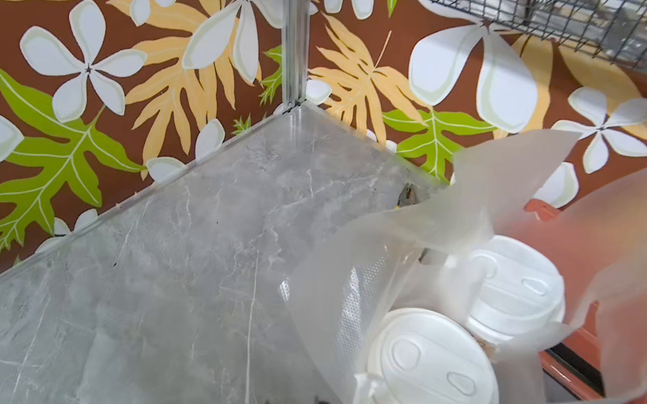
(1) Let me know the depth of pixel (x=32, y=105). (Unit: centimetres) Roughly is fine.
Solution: 40 cm
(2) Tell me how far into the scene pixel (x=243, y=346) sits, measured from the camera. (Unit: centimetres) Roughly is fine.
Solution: 40 cm
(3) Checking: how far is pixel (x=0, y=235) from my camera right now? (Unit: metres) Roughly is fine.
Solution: 0.44 m
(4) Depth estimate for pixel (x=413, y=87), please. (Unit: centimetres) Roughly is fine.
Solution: 59 cm
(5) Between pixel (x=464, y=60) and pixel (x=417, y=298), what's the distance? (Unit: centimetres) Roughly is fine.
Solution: 38 cm
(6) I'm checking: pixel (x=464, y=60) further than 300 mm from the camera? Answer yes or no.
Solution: yes
